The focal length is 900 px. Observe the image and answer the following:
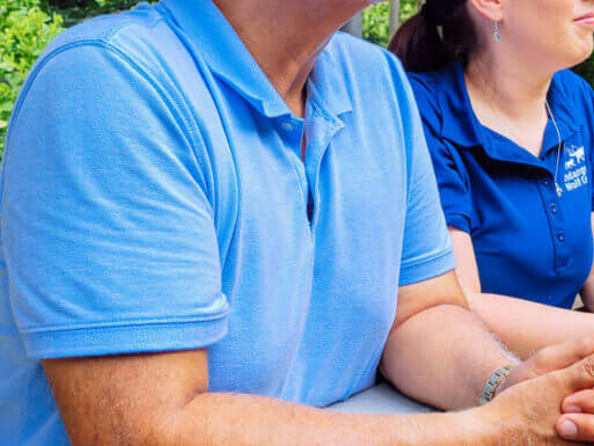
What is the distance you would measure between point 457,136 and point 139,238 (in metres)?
0.86

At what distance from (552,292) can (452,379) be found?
0.62 meters

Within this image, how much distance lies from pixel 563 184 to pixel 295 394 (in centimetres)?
79

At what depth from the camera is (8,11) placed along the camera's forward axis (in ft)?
22.0

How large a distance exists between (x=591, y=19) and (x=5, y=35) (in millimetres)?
5530

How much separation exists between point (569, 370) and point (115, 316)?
1.28 feet

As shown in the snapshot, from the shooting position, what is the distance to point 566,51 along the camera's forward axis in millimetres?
1572

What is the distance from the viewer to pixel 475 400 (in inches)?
40.1

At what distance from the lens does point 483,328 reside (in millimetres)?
1135

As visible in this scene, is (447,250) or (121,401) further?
(447,250)

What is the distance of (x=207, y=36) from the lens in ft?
3.10

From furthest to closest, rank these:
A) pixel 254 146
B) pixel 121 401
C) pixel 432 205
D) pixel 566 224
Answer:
pixel 566 224 → pixel 432 205 → pixel 254 146 → pixel 121 401

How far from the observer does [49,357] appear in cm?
77

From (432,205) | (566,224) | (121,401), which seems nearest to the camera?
(121,401)

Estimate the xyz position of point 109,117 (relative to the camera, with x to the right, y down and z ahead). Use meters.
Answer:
(-0.16, -0.09, 0.79)

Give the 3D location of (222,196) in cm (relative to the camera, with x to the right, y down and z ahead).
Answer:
(-7, -3, 85)

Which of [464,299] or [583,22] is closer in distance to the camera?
[464,299]

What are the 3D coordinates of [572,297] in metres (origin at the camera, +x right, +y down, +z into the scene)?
(0.52, 0.14, 1.68)

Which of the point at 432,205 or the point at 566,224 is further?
the point at 566,224

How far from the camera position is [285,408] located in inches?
31.3

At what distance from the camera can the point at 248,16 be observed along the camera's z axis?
3.26 feet

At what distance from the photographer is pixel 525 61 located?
5.23 ft

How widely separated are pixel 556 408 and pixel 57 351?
42 centimetres
